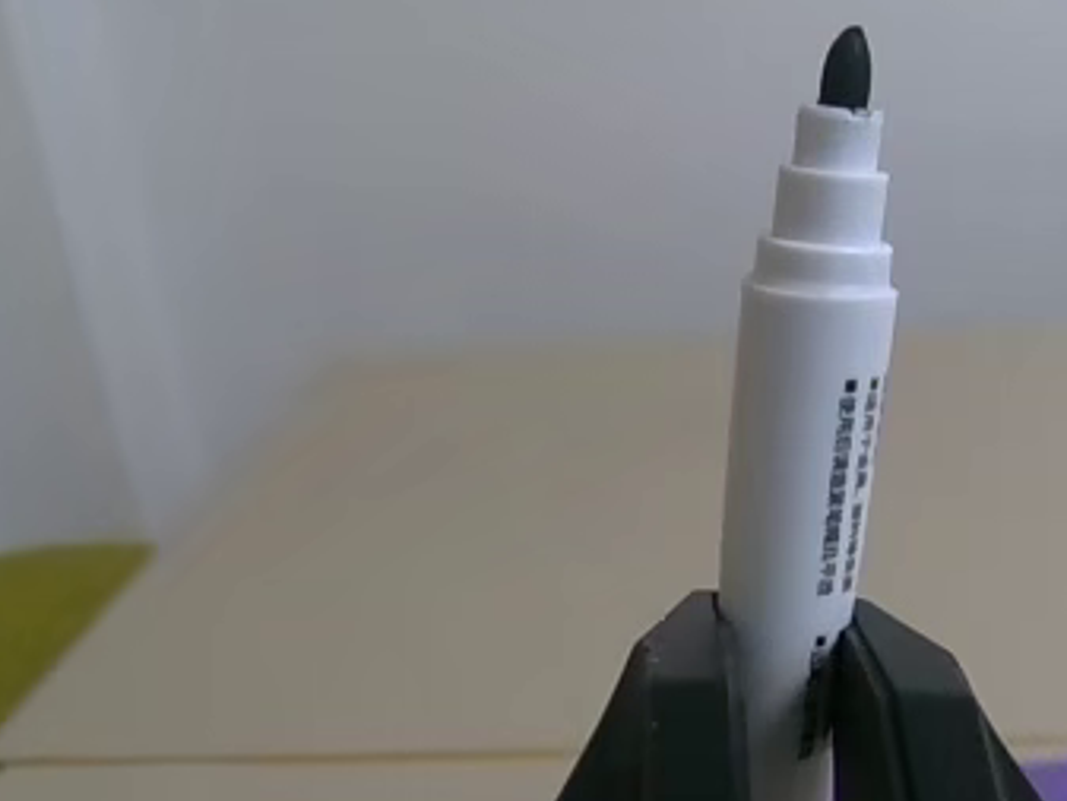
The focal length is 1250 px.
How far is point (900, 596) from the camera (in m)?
0.592
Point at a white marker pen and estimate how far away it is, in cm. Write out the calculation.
Location: (815, 330)
Edge pixels: (720, 575), (852, 591)
Size in pixels = √((852 − 720)² + (591 − 575)²) = 133 px
Real size ≈ 1.3 cm
Distance from the camera = focal length × real size / size in pixels = 1250 × 1.3 / 133 = 12.2 cm
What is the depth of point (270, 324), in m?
1.051
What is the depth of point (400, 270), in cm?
102.0
